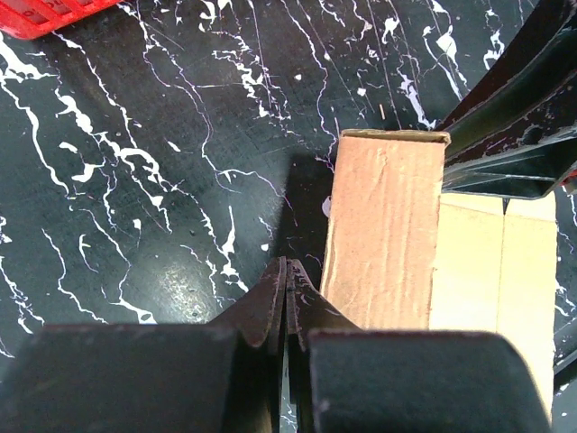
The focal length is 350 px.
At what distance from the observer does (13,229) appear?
0.23 meters

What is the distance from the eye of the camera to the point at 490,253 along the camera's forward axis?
259mm

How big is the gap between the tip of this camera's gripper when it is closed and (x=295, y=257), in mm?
112

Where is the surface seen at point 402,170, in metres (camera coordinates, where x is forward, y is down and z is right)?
(0.167, -0.024, 0.054)

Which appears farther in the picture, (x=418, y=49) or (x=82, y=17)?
(x=418, y=49)

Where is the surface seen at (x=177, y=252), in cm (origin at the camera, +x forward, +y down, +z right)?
(24.8, 2.3, -8.0)

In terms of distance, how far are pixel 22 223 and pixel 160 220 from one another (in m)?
0.09

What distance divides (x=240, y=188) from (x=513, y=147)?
16.7cm

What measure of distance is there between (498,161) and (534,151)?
0.058 ft

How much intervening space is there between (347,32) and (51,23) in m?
0.20

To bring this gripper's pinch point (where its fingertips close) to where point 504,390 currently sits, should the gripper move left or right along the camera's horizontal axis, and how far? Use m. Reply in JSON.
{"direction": "right", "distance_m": 0.020}

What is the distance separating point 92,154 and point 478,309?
29.4cm

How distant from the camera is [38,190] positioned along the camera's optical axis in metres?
0.23

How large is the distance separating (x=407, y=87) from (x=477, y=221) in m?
0.12

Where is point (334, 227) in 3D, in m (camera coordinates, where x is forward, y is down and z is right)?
(0.168, 0.004, 0.021)

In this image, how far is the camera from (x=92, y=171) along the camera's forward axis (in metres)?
0.24

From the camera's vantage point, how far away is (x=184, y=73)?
0.24 m

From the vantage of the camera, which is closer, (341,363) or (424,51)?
(341,363)

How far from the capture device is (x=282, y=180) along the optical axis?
10.12 inches

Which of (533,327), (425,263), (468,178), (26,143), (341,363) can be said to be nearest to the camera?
(341,363)

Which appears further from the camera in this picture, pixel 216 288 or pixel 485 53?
pixel 485 53

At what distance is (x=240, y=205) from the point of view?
0.25 meters

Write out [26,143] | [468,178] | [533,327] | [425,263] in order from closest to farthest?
[425,263], [468,178], [26,143], [533,327]

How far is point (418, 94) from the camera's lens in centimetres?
26.9

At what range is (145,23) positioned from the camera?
23.9 cm

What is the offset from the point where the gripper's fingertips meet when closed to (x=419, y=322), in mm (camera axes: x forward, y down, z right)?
(9, 27, 61)

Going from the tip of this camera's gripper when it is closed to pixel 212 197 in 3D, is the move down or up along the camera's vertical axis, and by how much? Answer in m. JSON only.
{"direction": "up", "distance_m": 0.035}
